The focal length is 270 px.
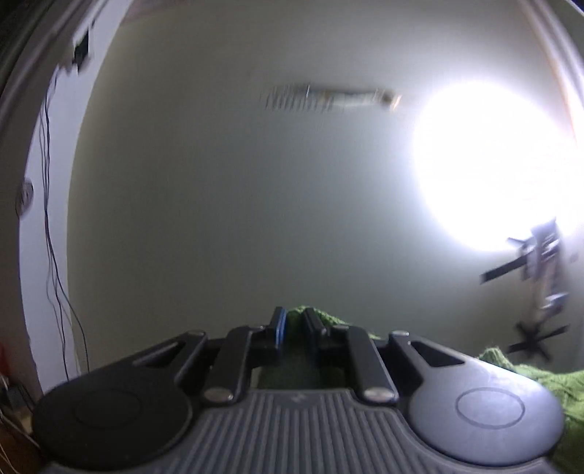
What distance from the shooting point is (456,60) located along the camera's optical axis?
48.5 centimetres

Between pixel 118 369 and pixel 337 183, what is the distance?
0.55 metres

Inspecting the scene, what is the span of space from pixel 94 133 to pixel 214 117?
0.40m

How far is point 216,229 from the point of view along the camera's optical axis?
614 mm

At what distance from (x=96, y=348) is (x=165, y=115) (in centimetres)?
63.4

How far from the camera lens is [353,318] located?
0.56 metres

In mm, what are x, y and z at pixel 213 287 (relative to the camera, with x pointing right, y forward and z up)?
(-194, 619, -86)

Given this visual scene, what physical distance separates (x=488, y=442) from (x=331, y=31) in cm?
81.2

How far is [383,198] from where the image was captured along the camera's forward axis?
0.54m

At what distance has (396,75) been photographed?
525mm

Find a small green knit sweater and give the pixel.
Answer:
(540, 376)

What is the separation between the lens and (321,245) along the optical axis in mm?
579

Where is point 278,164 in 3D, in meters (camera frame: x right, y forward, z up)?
(-0.040, 0.593, 0.194)

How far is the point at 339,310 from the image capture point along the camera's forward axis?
57.3 centimetres

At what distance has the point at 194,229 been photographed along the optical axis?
2.015 feet
